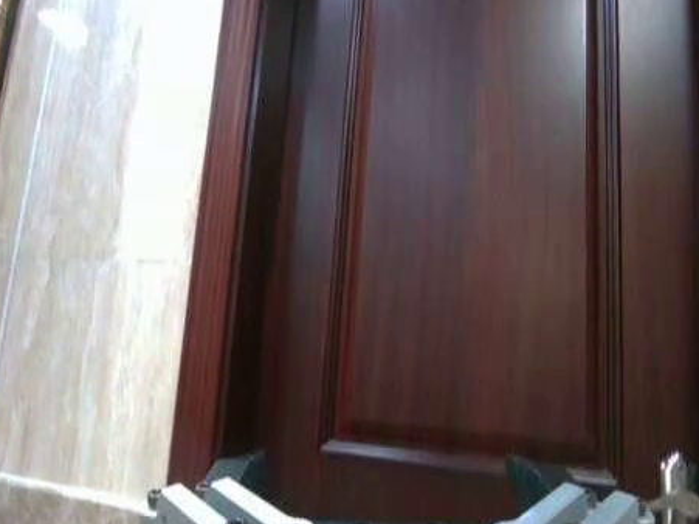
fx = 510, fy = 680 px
From this vantage point, how far off is the spot at (481, 259)? A rough figure will do.
0.80 metres
what's the real distance the spot at (394, 437) to the spot at (440, 17)
A rough figure will do.
0.56 metres
Length of the straight line joining the spot at (337, 361) and the spot at (309, 278)? A rough figure will do.
0.12 metres
